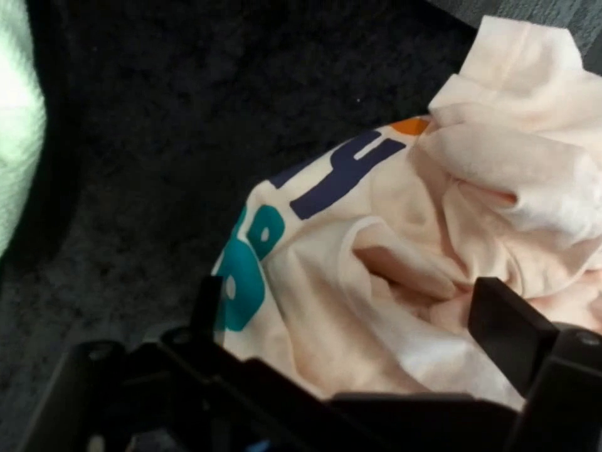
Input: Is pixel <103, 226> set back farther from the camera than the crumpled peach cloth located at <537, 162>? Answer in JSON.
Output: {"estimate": true}
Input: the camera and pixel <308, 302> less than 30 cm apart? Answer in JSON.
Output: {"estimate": true}
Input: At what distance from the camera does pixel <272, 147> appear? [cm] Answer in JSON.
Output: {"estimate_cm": 20.6}
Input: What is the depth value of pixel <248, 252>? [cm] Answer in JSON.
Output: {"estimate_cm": 17.5}
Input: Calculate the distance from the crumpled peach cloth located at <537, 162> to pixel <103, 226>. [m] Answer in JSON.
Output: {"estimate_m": 0.171}
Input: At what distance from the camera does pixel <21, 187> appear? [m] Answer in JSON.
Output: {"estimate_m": 0.150}
